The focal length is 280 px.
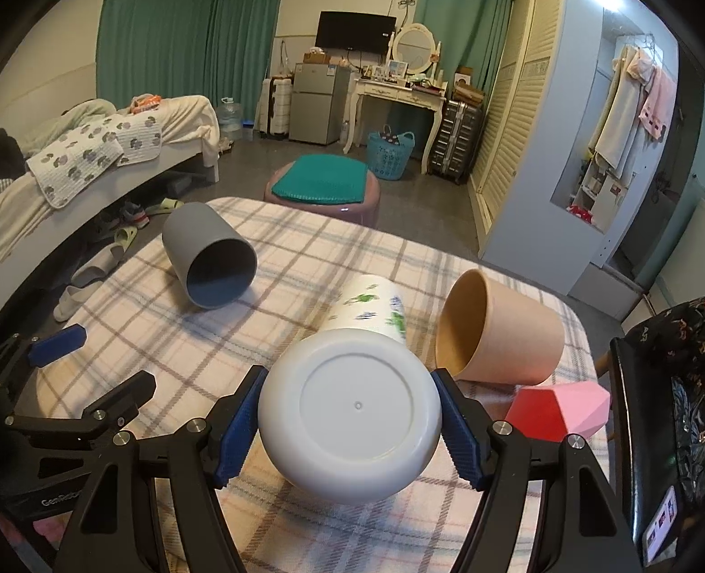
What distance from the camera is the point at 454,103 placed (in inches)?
68.15

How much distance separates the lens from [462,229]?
1.545m

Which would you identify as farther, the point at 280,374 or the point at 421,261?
the point at 421,261

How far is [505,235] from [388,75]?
182.2 cm

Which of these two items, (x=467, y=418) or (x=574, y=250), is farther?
(x=574, y=250)

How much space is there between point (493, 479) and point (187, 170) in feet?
6.634

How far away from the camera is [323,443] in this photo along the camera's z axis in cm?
7.6

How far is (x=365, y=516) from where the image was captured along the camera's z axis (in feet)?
0.420

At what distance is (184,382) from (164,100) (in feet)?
5.275

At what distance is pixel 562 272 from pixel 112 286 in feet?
5.507

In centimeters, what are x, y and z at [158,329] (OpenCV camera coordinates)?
(-17.4, 3.7, 20.3)

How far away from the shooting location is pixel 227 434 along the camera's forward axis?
0.221 feet

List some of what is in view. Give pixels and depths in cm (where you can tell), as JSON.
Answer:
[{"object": "tan cup", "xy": [498, 331], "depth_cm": 16.2}, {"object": "black chair", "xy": [665, 401]}, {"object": "cream cup", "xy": [350, 412], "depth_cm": 8.4}]

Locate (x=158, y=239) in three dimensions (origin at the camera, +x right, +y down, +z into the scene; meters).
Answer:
(-0.250, -0.063, 0.293)

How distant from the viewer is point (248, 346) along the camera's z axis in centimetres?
21.0

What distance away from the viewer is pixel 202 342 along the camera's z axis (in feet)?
0.670

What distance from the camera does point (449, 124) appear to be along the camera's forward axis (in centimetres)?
185.9
